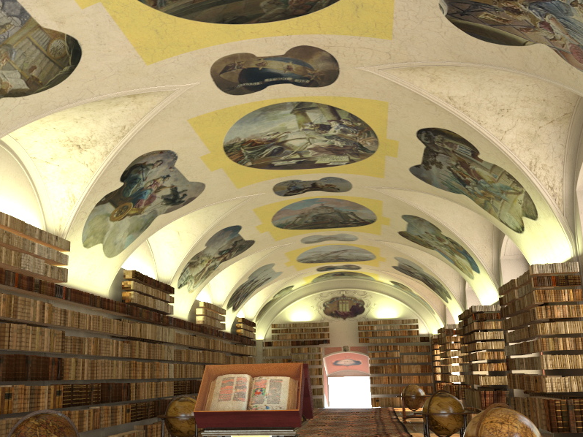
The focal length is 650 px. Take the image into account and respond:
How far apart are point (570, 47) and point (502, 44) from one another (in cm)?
113

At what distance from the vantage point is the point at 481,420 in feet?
24.9

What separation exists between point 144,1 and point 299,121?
5.85 metres

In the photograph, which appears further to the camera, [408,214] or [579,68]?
[408,214]

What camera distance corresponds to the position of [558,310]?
41.1ft

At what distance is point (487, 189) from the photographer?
50.6 ft

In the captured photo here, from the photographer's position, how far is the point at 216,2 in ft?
33.0

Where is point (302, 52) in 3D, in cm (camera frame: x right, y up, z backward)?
(20, 297, -1174)

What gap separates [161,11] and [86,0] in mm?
1210

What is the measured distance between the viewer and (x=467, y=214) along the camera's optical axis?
791 inches

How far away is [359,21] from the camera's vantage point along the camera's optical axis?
1051 centimetres

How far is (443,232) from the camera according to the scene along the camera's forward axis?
69.8 ft

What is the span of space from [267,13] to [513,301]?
27.9 feet

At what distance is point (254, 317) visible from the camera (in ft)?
122

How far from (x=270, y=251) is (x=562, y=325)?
16.7 m

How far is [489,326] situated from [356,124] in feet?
29.2

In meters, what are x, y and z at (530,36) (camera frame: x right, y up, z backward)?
(3.32, 2.52, -9.23)

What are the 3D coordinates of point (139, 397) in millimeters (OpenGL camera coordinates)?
(-4225, -4981, -17776)

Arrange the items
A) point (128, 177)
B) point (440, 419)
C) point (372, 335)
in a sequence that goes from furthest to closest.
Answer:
point (372, 335)
point (128, 177)
point (440, 419)

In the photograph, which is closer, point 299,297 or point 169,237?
point 169,237

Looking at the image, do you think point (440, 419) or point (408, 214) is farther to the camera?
point (408, 214)

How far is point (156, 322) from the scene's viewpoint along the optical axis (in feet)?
65.5

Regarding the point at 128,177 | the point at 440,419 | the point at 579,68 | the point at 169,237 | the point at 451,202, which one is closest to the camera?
the point at 579,68
